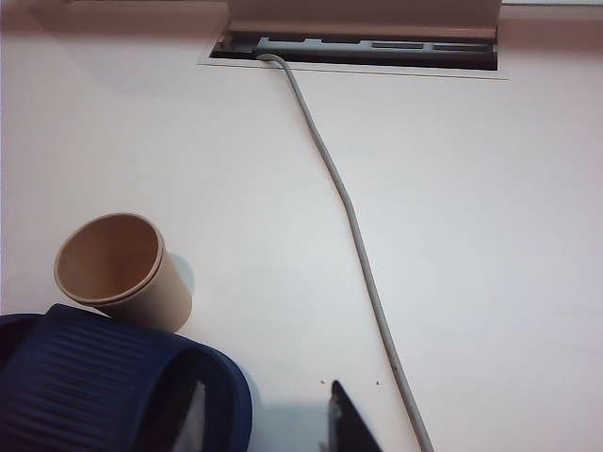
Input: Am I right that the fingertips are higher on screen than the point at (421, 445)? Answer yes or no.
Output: Yes.
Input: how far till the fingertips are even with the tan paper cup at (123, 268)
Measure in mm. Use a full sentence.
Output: The forward distance from the fingertips along the approach axis to the tan paper cup at (123, 268) is 221 mm.
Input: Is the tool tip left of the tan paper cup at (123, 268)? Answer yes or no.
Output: No
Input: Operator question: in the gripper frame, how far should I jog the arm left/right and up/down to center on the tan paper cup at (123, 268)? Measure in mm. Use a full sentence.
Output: The alignment correction needed for the tan paper cup at (123, 268) in the gripper's own frame is 148 mm to the left and 137 mm down.
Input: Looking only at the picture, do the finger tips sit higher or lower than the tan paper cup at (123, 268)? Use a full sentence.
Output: In the picture, the finger tips appear lower than the tan paper cup at (123, 268).
